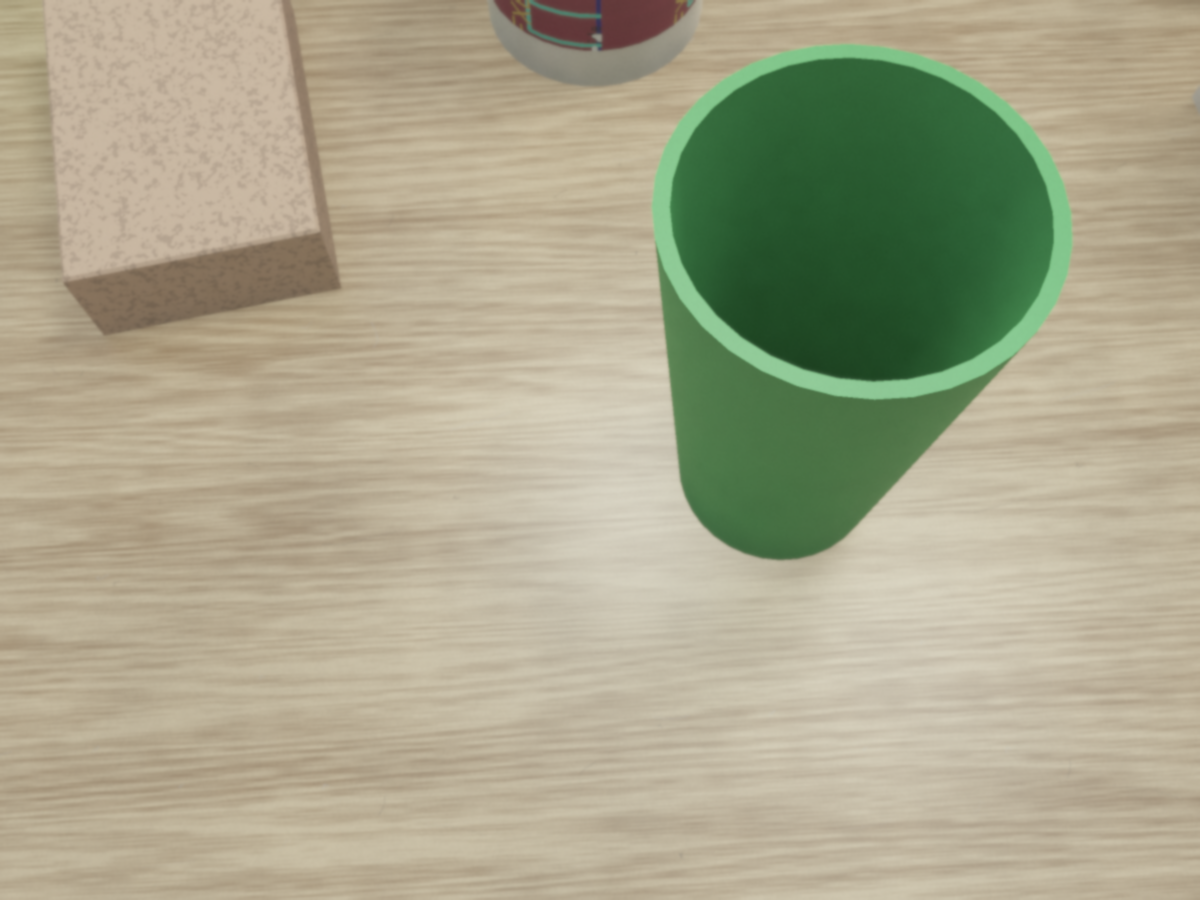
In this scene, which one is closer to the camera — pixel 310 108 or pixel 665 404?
pixel 665 404

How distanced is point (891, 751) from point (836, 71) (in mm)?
151

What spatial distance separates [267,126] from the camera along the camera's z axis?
31.8 centimetres

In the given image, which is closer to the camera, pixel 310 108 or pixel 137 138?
pixel 137 138

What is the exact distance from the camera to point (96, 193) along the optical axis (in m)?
0.310

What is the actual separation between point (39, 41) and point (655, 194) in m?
0.245

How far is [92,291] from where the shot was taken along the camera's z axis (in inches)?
12.11

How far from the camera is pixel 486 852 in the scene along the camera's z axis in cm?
27.6

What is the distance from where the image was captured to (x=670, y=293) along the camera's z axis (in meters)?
0.208

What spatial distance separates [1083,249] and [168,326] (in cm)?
24.4

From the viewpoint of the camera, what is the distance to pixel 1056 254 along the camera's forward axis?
0.670 ft

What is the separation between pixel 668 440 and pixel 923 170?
0.103 metres

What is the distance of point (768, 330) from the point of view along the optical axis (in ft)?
0.968

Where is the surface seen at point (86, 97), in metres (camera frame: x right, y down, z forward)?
(-0.132, -0.091, 0.322)

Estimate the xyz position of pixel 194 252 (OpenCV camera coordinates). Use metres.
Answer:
(-0.098, -0.048, 0.304)

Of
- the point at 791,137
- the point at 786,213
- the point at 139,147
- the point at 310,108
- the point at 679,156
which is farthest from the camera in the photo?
the point at 310,108

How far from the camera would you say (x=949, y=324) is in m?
0.253
